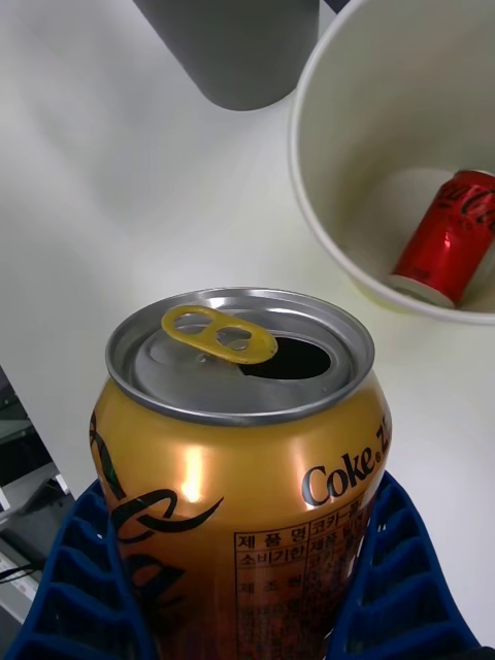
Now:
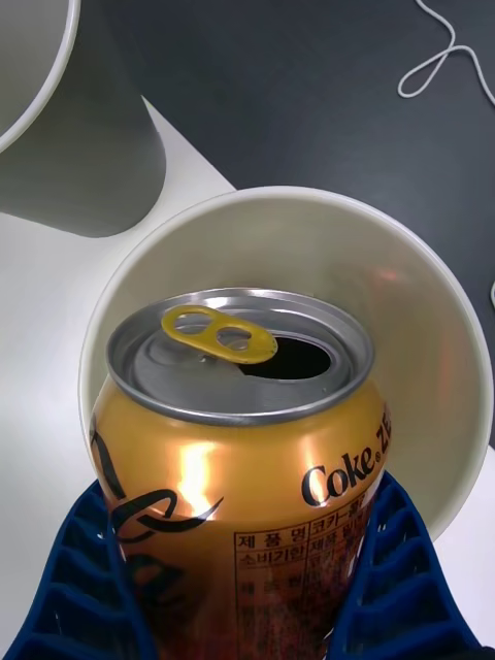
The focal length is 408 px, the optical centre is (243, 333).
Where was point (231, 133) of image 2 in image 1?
hidden
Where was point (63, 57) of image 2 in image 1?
out of view
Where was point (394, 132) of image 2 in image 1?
out of view
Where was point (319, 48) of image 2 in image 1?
out of view
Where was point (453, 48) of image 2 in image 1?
out of view
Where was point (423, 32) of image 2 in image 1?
out of view
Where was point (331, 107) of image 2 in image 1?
out of view
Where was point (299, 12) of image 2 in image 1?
out of view
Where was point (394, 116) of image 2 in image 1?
out of view
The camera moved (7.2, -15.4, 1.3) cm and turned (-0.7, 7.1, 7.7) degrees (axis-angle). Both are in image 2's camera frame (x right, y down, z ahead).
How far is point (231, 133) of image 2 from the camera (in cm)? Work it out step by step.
In image 1: hidden, so can't triangulate
Depth by eye ≈ 47.6 cm
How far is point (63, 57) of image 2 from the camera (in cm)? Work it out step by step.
In image 1: out of view, so can't triangulate
Depth by eye ≈ 22.1 cm
